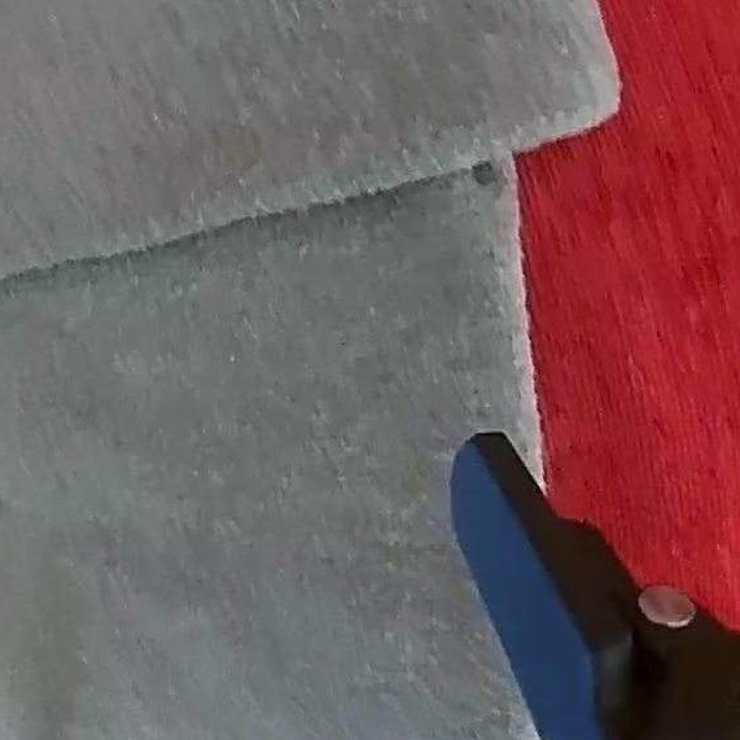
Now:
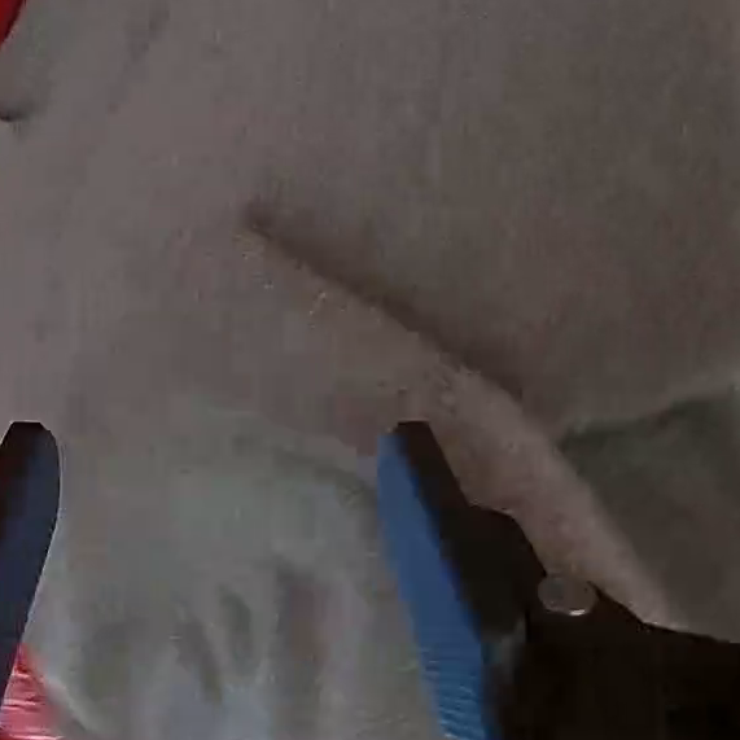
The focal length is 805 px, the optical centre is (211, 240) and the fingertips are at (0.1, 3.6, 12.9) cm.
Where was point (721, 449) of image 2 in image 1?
[428, 234]
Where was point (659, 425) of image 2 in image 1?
[379, 207]
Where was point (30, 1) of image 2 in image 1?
out of view
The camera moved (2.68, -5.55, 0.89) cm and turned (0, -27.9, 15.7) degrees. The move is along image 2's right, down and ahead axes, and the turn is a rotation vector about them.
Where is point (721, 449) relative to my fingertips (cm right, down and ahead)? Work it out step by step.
Same point in image 1: (428, 234)
Lens distortion: too large to triangulate
Depth by eye: about 11.7 cm
Right of the camera: about 9.0 cm
Down from the camera: about 3.7 cm
From the fingertips = (right, down, depth) - fingertips = (9.0, 3.7, 11.7) - (0.1, 3.6, 12.9) = (8.9, 0.1, -1.2) cm
Between the fingers? no
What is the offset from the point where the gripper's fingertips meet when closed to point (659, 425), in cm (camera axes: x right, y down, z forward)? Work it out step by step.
Same point in image 1: (379, 207)
Lens distortion: too large to triangulate
Depth by eye: about 12.8 cm
Right of the camera: about 8.2 cm
Down from the camera: about 3.4 cm
From the fingertips = (right, down, depth) - fingertips = (8.2, 3.4, 12.8) - (0.1, 3.6, 12.9) = (8.1, -0.2, -0.1) cm
Between the fingers? no
